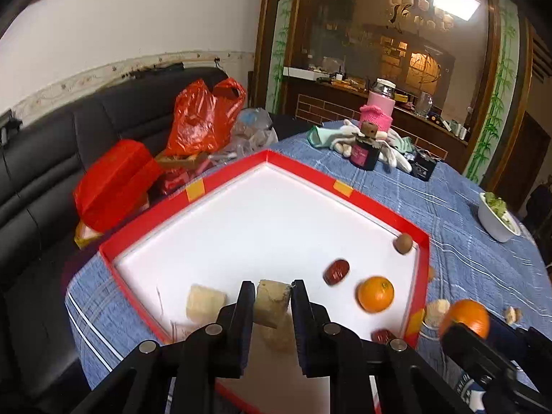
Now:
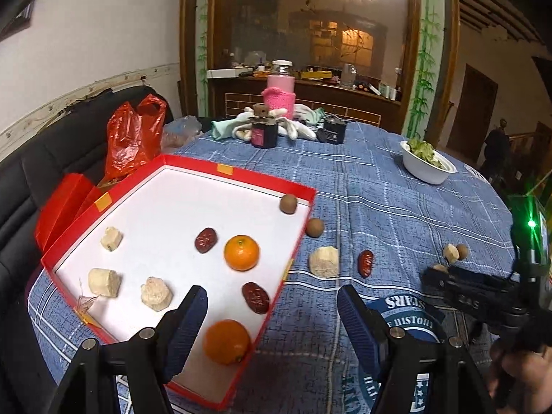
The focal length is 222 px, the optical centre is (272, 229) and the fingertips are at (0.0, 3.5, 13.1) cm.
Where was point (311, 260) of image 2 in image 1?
[428, 310]
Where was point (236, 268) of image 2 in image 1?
[368, 309]
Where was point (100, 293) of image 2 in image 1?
[204, 322]
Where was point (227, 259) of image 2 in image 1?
[362, 298]
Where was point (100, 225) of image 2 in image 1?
[186, 217]
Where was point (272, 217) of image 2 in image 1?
[389, 254]
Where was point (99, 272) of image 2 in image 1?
[206, 294]
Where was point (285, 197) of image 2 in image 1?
[404, 237]
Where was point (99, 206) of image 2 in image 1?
[190, 195]
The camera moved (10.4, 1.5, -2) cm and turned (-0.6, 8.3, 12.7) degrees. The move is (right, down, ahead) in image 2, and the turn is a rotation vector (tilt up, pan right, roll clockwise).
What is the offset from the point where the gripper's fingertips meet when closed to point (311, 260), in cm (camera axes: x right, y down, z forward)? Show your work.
In image 1: (428, 310)
Lens distortion: too large to triangulate
Depth by eye: about 20.7 cm
Right of the camera = (x - centre x) * depth / focal length = (311 - 272) * 20.7 / 222 = 3.6 cm
Down from the camera = (y - centre y) * depth / focal length = (260 - 229) * 20.7 / 222 = 2.9 cm
From the fingertips = (right, down, depth) - fingertips = (3.6, 2.9, 20.7) - (0.0, 3.5, 13.1) = (3.6, -0.6, 7.6) cm
Between the fingers? no
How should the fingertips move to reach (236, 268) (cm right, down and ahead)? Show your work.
In image 1: (368, 309)
Lens distortion: too large to triangulate
Depth by eye: about 19.7 cm
Right of the camera = (x - centre x) * depth / focal length = (236 - 272) * 19.7 / 222 = -3.2 cm
Down from the camera = (y - centre y) * depth / focal length = (268 - 229) * 19.7 / 222 = 3.5 cm
From the fingertips = (right, down, depth) - fingertips = (-3.2, 3.5, 19.7) - (0.0, 3.5, 13.1) = (-3.2, 0.0, 6.6) cm
Between the fingers? no
